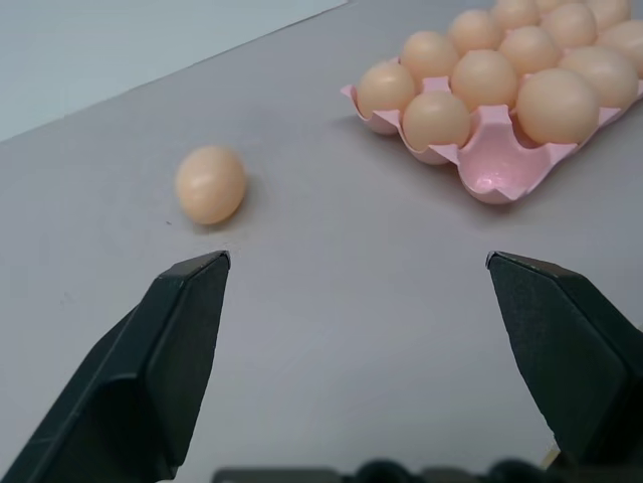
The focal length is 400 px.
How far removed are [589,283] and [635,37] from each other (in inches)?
10.27

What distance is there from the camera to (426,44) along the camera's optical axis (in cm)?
25.8

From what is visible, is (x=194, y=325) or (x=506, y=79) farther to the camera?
(x=506, y=79)

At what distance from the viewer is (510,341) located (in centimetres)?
9.2

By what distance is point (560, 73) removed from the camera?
0.716 ft

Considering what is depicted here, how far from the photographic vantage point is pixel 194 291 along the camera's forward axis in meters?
0.08

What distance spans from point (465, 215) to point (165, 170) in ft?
0.62

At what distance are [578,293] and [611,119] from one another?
213mm

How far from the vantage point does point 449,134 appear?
0.22m

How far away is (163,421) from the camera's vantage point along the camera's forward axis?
0.205 ft

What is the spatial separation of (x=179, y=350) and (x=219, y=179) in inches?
6.10

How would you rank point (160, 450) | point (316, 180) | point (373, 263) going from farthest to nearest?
point (316, 180) > point (373, 263) > point (160, 450)

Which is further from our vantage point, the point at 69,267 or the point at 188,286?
the point at 69,267

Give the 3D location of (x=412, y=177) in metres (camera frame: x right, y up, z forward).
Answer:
(0.056, 0.041, 0.245)

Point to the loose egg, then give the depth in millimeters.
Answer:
[211, 184], 208 millimeters

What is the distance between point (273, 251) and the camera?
214 mm

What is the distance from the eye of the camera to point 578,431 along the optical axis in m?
0.07

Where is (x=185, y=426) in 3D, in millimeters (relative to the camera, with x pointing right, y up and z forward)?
(-24, -33, 70)
